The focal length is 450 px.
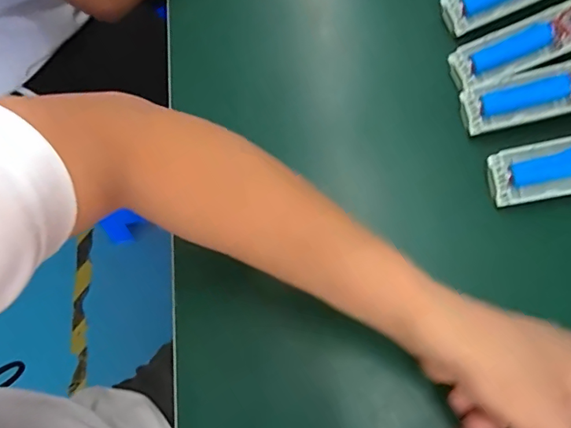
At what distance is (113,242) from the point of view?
45.76 inches

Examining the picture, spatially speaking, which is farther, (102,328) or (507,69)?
(102,328)

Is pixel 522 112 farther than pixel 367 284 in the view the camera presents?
Yes

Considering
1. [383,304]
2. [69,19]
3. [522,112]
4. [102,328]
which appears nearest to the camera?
[383,304]

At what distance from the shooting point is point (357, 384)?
0.308 meters

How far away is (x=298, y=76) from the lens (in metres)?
0.724

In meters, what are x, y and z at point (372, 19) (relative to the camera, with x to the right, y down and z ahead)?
(0.132, -0.285, 0.699)

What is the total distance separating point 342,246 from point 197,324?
0.146m

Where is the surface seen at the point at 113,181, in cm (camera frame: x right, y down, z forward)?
(-9.5, -1.6, 25.9)

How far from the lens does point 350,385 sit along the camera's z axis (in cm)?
30.8

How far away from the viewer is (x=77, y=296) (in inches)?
45.25

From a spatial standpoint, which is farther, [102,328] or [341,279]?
[102,328]

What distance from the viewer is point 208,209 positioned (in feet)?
0.886

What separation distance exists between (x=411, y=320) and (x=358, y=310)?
32mm

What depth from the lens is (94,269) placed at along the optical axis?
1178 mm

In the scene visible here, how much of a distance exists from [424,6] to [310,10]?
0.179 meters

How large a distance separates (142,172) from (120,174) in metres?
0.012

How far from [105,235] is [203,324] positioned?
92.1 cm

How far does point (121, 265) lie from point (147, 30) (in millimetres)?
637

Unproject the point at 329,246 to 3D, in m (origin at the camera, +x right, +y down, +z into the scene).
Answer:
(0.025, 0.020, 0.254)

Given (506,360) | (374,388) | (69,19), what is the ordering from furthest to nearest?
(69,19), (374,388), (506,360)

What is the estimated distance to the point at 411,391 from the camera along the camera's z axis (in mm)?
299

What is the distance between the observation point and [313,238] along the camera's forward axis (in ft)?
0.842
